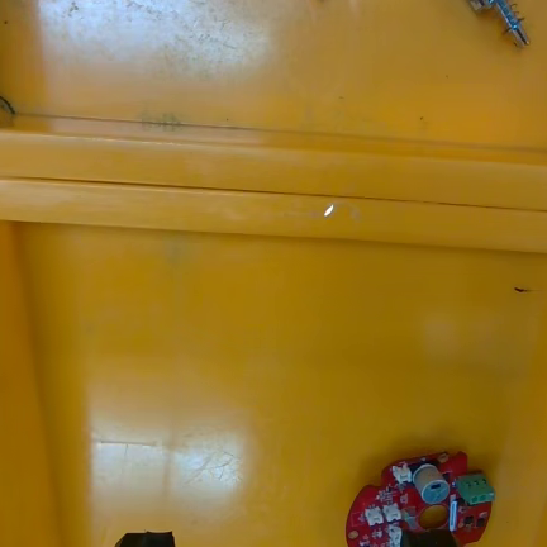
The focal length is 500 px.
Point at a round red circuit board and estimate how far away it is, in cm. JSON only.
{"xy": [431, 491], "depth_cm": 26.8}
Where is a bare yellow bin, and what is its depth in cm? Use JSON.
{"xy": [227, 252], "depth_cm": 24.5}
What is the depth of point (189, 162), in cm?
17.1
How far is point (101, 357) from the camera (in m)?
0.27
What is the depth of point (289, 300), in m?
0.25
